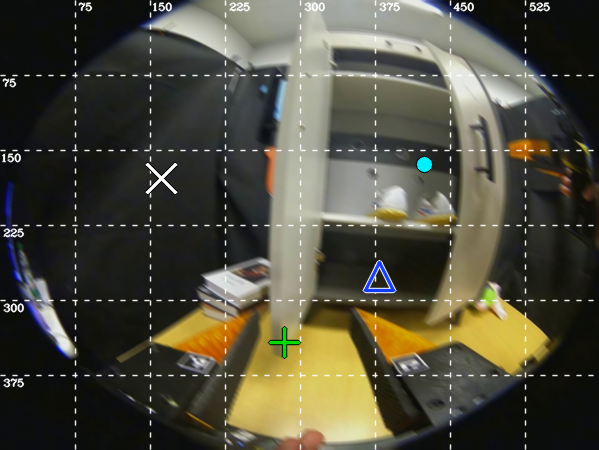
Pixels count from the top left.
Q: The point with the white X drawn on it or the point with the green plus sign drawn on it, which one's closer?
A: That's the point with the green plus sign drawn on it.
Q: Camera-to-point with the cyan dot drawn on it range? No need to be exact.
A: It's 653 millimetres away.
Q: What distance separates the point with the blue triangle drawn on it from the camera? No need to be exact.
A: Depth: 629 millimetres.
